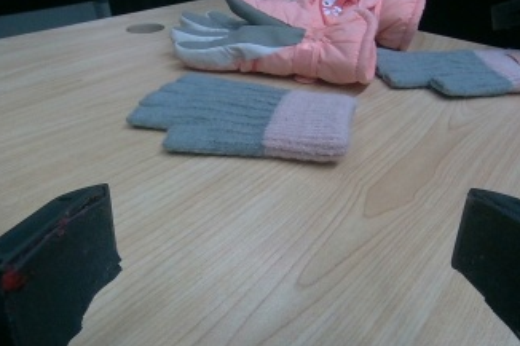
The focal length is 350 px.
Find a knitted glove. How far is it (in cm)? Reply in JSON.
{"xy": [230, 118], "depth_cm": 24.3}
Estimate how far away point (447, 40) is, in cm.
43.2
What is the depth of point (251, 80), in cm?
32.0
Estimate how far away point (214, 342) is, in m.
0.130
